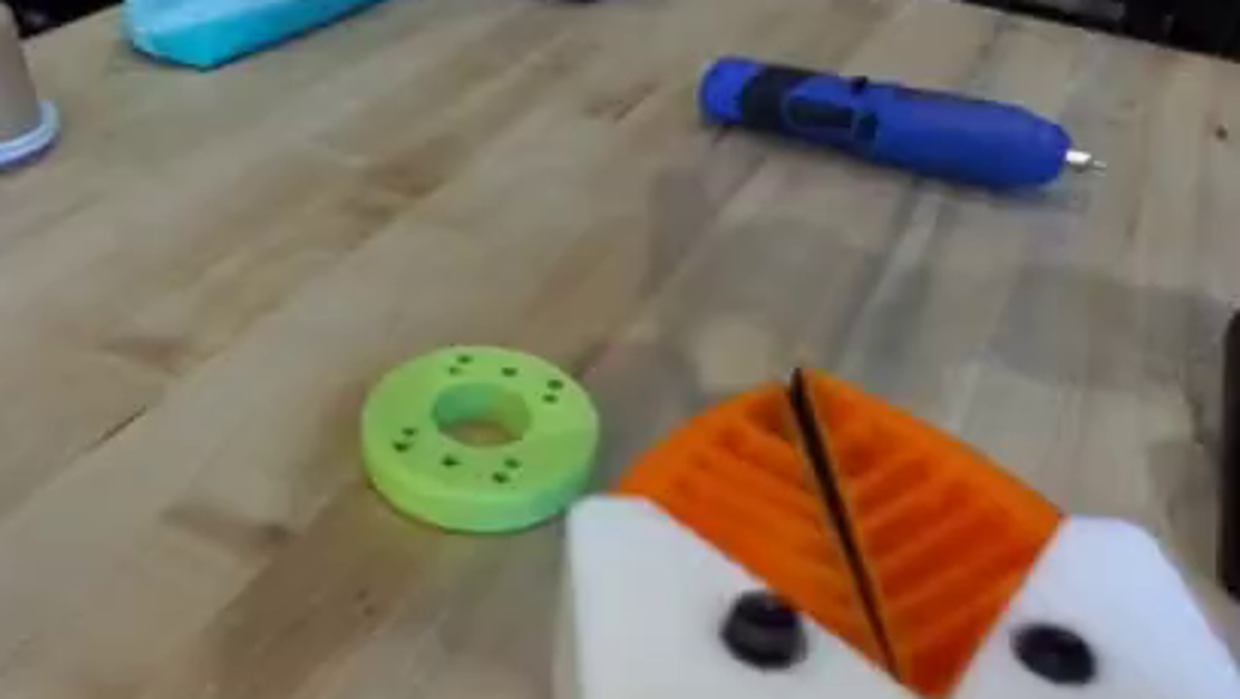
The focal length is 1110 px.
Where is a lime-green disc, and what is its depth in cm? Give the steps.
Pixel: (478, 417)
Edges: (363, 439), (597, 439)
Span in pixels = 597 − 363 = 234 px
True span ≈ 8.5 cm
Depth = focal length × true span ÷ span in pixels = 1110 × 8.5 ÷ 234 = 40.3 cm
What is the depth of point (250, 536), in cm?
38.2
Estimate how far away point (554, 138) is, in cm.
64.4
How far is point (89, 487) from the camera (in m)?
0.395
